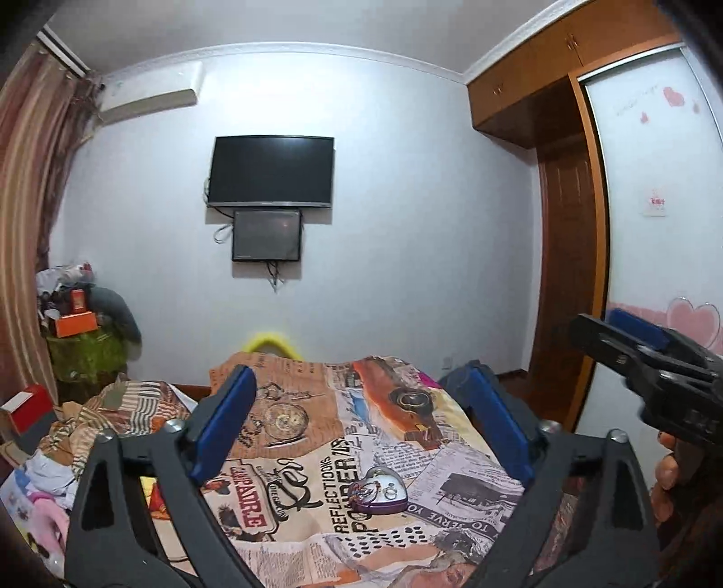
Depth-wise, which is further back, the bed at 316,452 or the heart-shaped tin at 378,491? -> bed
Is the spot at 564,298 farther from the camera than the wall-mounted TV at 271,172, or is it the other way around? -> spot at 564,298
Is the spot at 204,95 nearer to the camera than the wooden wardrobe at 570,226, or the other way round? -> spot at 204,95
